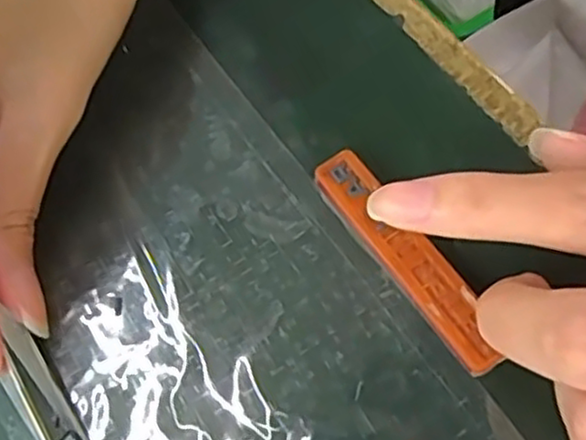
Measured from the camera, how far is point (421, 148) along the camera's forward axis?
0.200 m

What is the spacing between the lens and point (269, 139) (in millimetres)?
205

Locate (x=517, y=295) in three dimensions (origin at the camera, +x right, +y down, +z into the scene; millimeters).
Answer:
(46, 15, 147)

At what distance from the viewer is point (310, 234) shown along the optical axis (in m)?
0.191

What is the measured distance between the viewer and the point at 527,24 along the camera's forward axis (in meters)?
0.430

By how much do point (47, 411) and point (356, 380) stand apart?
3.02 inches

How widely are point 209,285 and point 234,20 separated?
88mm

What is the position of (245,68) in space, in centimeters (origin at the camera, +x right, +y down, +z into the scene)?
(-1.4, -4.6, 21.6)

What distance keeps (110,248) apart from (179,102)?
0.050 metres

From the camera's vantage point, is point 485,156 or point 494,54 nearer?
point 485,156

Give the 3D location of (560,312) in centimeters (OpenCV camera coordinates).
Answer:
(4.9, 1.7, 13.3)

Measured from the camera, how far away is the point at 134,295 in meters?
0.186

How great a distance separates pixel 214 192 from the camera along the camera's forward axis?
0.650ft

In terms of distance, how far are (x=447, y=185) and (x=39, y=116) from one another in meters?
0.101

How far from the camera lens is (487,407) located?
6.61 inches

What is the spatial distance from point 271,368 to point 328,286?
2.6 cm

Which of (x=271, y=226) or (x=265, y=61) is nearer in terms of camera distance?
(x=271, y=226)

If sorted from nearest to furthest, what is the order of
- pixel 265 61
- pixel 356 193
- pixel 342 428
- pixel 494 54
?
pixel 342 428
pixel 356 193
pixel 265 61
pixel 494 54

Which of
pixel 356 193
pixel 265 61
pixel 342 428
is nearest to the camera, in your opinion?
pixel 342 428

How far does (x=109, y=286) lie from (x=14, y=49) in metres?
0.064

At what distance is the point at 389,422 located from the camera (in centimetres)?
16.8

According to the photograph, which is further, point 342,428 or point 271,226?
point 271,226

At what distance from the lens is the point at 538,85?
391 mm
